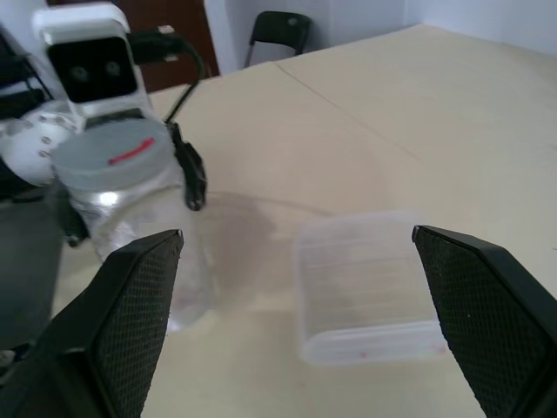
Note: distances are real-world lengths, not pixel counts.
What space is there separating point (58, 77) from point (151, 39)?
0.06 meters

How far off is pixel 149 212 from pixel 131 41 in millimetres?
101

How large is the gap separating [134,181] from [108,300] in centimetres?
9.9

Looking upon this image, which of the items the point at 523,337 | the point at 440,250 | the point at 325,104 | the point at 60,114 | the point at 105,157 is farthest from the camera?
the point at 325,104

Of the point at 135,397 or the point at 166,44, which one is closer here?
the point at 135,397

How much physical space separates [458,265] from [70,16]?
20.4 centimetres

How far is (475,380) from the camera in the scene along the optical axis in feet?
0.24

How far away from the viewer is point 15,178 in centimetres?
28.3

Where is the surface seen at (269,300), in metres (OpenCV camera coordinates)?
(-0.002, 0.072, 0.265)

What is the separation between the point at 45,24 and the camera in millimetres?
166

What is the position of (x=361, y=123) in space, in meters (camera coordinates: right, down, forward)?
(0.124, -0.118, 0.470)

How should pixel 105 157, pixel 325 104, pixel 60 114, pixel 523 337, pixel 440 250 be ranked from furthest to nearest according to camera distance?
pixel 325 104, pixel 60 114, pixel 105 157, pixel 440 250, pixel 523 337

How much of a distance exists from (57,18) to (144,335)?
174 millimetres

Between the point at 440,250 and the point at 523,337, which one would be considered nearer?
the point at 523,337

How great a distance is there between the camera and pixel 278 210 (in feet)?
1.15

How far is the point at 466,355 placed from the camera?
0.07 meters

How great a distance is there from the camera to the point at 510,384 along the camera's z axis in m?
0.06

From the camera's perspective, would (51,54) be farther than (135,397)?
Yes

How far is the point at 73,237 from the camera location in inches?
6.44

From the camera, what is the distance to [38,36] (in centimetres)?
16.9

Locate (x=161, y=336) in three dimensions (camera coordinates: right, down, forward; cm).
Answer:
(-2.7, 3.2, 8.4)

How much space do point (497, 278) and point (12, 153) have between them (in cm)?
33.3

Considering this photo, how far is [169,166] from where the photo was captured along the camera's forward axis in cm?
16.2
